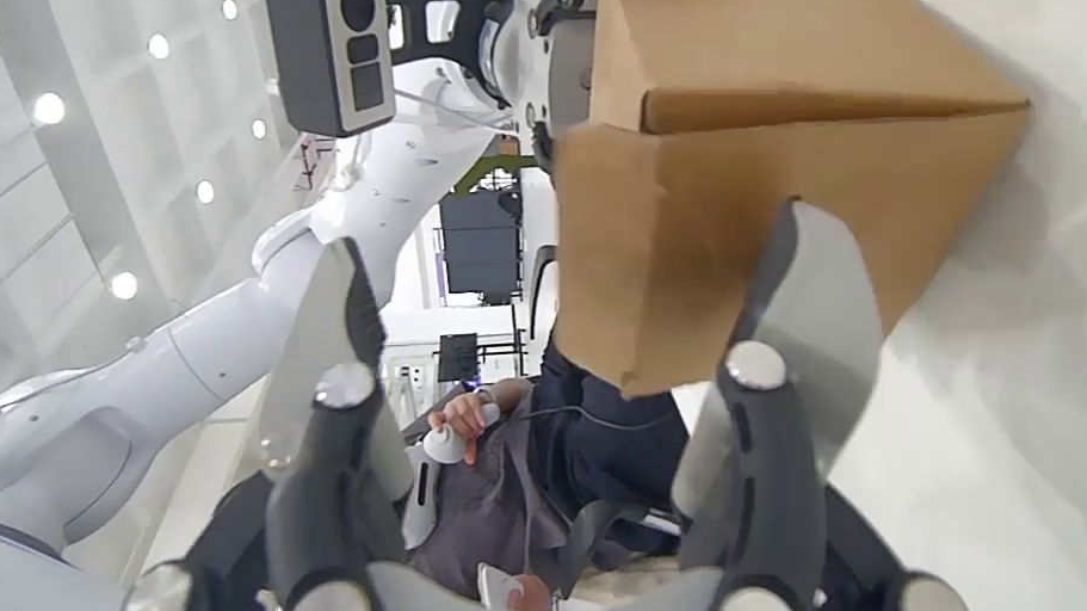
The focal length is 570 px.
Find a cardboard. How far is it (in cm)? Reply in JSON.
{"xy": [742, 90], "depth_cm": 11.0}
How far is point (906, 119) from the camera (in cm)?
11.2
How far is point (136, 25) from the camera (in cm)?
483.7
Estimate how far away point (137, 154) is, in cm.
482.1
